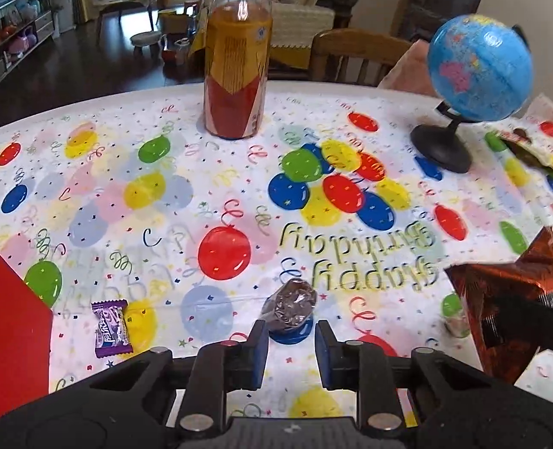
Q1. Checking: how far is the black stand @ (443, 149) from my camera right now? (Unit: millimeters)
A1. 378mm.

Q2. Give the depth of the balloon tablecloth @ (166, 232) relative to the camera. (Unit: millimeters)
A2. 262mm.

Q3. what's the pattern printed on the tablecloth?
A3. it has colorful balloons, curly streamers and birthday lettering on a white background.

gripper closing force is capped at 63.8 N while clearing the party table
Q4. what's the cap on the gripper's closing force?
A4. 63.8 N

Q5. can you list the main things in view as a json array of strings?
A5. ["bottle with red-orange contents", "small globe on a black stand", "purple wrapped candy", "small shiny clear object", "shiny orange-brown packet", "red object at the left edge", "black gripper", "table with a party tablecloth", "wooden chair"]

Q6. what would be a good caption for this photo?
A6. a black gripper reaches over a party-themed table with a globe, a bottle and a few small items.

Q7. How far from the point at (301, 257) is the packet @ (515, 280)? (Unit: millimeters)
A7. 167mm.

